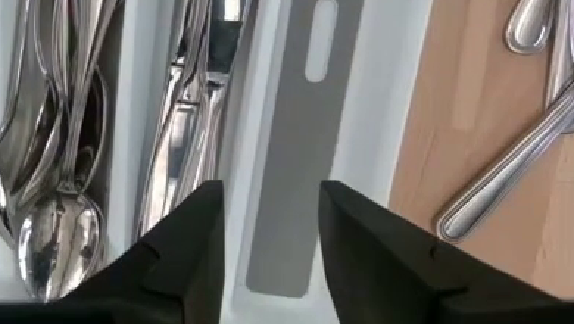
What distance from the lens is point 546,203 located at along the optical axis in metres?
0.281

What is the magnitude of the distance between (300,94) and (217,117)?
45 millimetres

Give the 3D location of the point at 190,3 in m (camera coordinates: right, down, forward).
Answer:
(-0.047, -0.077, 0.224)

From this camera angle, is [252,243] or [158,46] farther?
[252,243]

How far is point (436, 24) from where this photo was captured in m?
0.249

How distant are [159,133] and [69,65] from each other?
5.4 centimetres

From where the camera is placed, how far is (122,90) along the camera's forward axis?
21.1 cm

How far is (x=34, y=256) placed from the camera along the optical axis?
8.81 inches

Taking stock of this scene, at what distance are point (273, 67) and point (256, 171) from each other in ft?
0.184

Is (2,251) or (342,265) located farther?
(2,251)

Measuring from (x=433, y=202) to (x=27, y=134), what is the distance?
0.214m

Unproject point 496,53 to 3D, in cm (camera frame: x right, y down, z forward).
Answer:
(10.6, -5.6, 25.6)

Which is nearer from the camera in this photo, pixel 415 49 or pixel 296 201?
pixel 415 49

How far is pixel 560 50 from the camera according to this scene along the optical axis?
0.256m

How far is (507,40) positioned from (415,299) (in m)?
0.222

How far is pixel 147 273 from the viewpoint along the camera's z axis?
0.210 feet

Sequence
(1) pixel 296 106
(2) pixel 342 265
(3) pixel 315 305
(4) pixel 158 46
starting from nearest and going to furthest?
(2) pixel 342 265 → (4) pixel 158 46 → (1) pixel 296 106 → (3) pixel 315 305

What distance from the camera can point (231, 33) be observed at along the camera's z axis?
9.01 inches

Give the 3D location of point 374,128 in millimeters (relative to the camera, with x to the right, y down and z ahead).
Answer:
(39, -16, 228)

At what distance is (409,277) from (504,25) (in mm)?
221

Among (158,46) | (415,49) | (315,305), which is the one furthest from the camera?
(315,305)

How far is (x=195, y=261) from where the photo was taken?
68 millimetres

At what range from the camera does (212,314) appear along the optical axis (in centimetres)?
8.9
